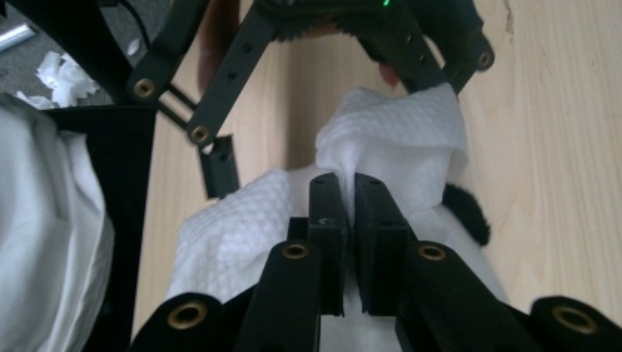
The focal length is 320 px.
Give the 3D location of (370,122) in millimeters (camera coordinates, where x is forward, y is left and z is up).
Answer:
(109, -20, 18)

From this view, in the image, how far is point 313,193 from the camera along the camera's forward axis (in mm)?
92

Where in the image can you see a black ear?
(466,213)

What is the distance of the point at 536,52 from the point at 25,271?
41.2 cm

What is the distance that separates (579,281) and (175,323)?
24.2 centimetres

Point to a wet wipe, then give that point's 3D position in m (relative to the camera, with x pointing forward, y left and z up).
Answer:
[391, 146], at (0.112, -0.028, 0.010)

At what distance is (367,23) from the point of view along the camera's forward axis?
11.5 cm

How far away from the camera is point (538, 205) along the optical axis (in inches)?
8.27

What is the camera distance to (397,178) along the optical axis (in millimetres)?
120

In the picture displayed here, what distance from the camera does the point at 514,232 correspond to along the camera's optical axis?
0.680 feet

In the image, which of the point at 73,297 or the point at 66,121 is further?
the point at 66,121

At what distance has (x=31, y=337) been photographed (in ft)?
0.80

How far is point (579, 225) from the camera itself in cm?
20.6

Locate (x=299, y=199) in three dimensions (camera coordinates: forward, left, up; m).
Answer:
(0.111, 0.004, -0.008)

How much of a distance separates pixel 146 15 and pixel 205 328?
122.8cm

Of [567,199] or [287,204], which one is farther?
[567,199]

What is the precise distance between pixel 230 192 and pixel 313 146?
0.386 ft

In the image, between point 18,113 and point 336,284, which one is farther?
point 18,113

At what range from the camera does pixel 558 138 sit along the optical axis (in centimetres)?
21.9
